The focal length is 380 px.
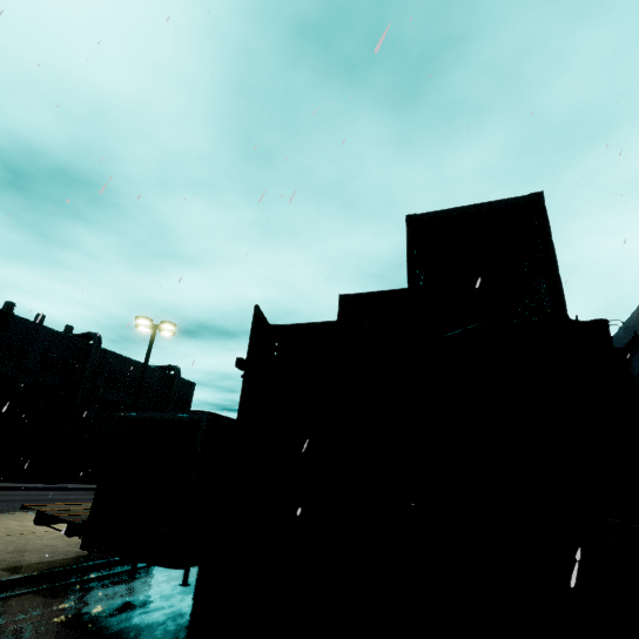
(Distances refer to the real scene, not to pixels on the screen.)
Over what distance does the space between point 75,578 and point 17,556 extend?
239 centimetres

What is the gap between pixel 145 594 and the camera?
940 centimetres

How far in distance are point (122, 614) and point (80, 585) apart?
8.35 feet

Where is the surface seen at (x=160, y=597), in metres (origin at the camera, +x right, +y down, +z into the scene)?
(-3.91, 6.77, 9.33)

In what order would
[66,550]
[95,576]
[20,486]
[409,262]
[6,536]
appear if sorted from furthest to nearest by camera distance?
[20,486]
[6,536]
[66,550]
[95,576]
[409,262]

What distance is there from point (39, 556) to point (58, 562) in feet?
3.18

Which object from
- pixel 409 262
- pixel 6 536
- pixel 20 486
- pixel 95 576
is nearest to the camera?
pixel 409 262

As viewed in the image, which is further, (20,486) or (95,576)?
(20,486)

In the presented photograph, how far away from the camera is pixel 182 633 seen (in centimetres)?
743

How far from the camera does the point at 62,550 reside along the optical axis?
1192 centimetres

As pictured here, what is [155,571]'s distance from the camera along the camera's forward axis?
11511mm

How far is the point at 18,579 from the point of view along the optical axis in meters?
8.93

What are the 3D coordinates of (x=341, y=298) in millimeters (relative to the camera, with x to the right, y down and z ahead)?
(642, -666, 11376)

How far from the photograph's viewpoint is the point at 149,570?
38.0ft

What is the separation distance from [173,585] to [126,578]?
1438 mm

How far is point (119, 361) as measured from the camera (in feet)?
155

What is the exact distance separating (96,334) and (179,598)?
134 ft

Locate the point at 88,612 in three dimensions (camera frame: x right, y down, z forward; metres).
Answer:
(-4.88, 6.15, 8.04)

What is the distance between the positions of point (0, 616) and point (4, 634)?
1.05 m

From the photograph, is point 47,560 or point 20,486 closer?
point 47,560

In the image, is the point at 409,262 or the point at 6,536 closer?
the point at 409,262

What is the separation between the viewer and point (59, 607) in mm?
8145

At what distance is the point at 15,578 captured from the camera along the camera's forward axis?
29.2 feet
